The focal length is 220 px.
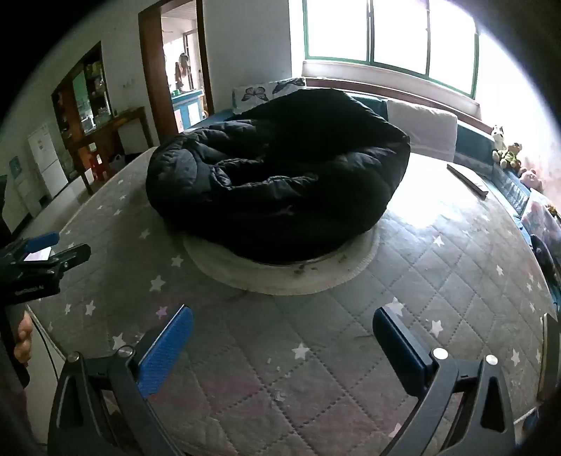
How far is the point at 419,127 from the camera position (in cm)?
124.4

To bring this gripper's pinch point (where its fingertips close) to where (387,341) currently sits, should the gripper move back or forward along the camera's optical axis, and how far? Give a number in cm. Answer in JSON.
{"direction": "back", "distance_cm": 4.0}

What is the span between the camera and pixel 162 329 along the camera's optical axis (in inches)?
3.28

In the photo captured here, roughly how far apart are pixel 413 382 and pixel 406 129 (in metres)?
1.81

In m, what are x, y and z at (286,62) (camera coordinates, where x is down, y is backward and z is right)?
(-1.583, -1.410, 0.059)

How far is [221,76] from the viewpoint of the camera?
157.9cm

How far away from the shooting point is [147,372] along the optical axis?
0.06 metres

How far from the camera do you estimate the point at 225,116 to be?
1578 mm

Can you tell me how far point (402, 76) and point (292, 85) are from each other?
1.32 metres

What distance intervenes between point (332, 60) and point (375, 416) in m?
2.69

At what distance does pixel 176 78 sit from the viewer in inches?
94.90

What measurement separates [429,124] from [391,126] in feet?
5.29

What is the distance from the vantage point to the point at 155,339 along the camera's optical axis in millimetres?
76

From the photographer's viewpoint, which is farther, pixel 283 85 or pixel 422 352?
pixel 283 85

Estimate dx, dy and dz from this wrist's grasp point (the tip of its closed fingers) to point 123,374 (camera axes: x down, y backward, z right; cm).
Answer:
(1.1, 7.8, -5.8)

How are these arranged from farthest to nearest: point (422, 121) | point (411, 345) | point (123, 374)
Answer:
point (422, 121) > point (411, 345) > point (123, 374)

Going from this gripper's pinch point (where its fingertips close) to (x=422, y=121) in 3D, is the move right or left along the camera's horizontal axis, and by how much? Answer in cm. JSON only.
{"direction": "right", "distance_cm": 110.9}

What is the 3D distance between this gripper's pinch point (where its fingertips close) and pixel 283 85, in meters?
1.85

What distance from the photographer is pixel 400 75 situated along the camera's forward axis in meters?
1.51

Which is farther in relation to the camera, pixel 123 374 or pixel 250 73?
pixel 250 73

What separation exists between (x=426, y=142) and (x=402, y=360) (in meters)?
1.83

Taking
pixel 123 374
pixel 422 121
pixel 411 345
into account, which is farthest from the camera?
pixel 422 121

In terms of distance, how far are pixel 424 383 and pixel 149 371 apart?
4.29 inches

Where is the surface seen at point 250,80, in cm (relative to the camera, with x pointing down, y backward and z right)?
(-149.7, -157.6, -27.7)

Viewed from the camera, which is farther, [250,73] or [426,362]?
[250,73]

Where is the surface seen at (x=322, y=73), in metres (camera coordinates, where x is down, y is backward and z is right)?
(-1.830, -1.771, 0.451)

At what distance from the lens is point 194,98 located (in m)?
2.54
